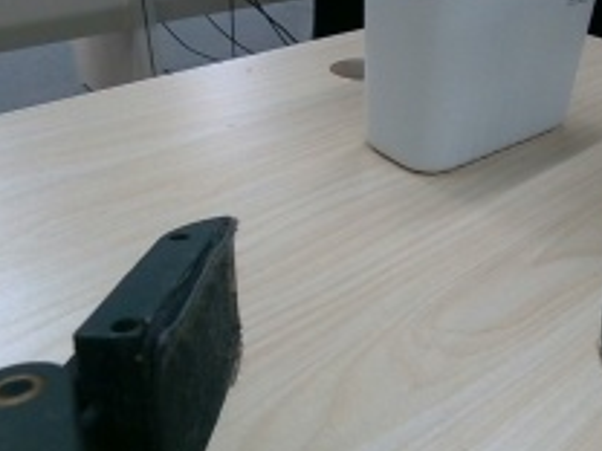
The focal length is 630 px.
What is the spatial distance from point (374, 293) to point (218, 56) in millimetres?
2095

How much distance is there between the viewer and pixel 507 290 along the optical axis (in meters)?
0.280

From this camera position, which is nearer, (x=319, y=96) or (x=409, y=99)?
(x=409, y=99)

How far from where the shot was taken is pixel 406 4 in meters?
0.317

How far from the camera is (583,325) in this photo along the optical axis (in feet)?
0.851

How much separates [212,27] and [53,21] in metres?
0.772

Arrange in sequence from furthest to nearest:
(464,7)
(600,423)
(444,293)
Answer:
(464,7) > (444,293) > (600,423)

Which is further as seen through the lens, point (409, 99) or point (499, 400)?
point (409, 99)

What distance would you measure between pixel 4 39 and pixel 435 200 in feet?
4.556

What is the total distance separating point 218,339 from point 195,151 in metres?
0.316

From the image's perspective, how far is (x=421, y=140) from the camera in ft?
1.158

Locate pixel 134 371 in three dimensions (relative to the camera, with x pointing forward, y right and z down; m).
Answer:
(0.069, -0.017, 0.015)

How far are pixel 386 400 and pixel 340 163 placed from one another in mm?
183

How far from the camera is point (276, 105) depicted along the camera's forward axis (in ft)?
1.495

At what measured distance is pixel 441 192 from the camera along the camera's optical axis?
0.350 m

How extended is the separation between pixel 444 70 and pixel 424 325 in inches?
5.55

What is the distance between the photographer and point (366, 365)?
0.247 metres

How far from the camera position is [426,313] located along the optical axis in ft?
0.882

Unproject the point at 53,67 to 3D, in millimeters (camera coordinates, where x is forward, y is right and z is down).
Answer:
(2244, -836, -541)

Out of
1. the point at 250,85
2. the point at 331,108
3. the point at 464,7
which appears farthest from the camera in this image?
the point at 250,85

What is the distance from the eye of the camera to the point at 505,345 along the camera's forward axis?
0.826ft

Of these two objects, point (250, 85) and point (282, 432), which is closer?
point (282, 432)

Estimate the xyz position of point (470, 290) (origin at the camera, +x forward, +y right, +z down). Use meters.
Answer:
(0.281, 0.078, 0.030)
